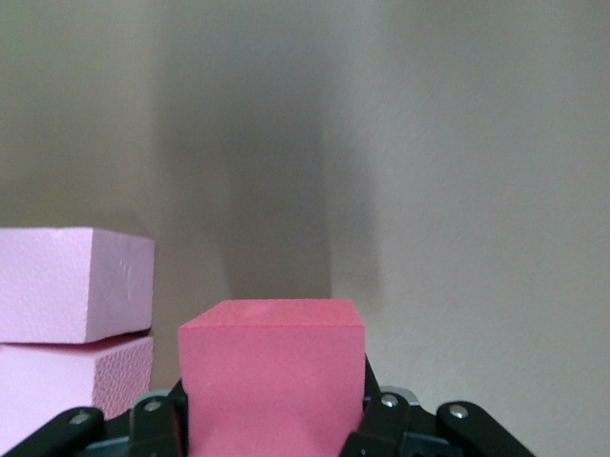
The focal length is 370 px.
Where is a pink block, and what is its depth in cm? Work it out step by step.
Pixel: (272, 368)
Edge pixels: (182, 378), (363, 378)
Size in the image = 363 - 182 = 181 px
Actual size ≈ 5.8 cm
Distance = focal length · actual size / size in the image = 370 · 5.8 / 181 = 11.9 cm
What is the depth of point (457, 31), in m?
0.25
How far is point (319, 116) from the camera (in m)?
0.25
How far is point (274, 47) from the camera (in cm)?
26.5
